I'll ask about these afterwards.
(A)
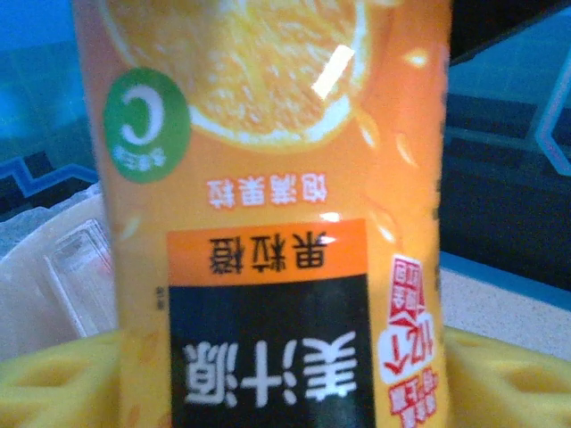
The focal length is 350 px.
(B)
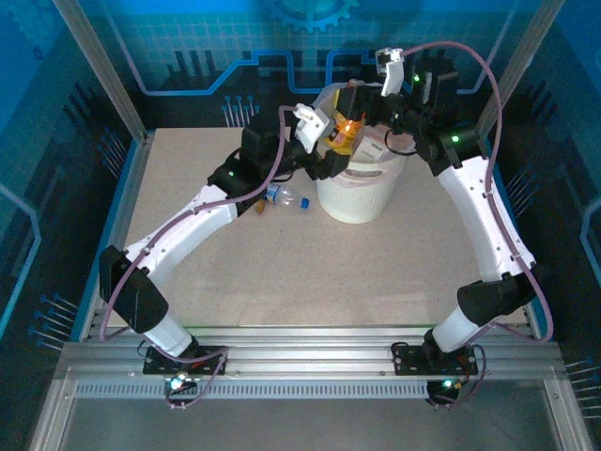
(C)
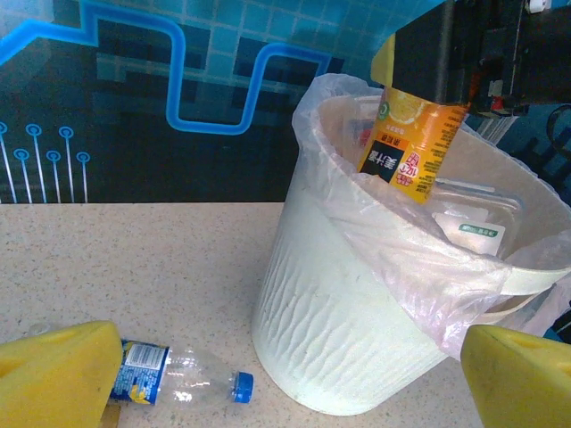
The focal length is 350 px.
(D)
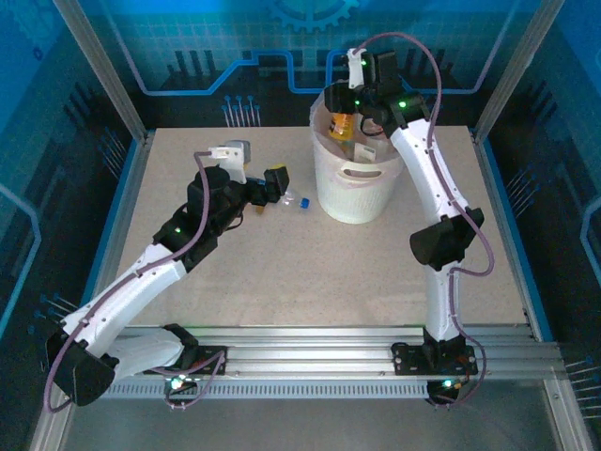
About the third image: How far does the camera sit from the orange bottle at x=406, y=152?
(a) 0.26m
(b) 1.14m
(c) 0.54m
(a) 0.26m
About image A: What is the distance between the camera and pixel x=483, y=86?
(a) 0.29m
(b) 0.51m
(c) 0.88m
(b) 0.51m
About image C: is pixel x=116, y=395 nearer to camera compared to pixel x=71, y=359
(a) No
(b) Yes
(a) No
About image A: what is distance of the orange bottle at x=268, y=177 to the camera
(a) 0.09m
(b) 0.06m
(b) 0.06m
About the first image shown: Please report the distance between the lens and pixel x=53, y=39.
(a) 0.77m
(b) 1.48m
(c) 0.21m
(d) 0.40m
(d) 0.40m
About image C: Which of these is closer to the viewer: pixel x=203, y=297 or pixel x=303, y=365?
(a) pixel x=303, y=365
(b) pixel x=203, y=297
(a) pixel x=303, y=365
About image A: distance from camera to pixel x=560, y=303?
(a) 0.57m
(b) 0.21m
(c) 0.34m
(a) 0.57m
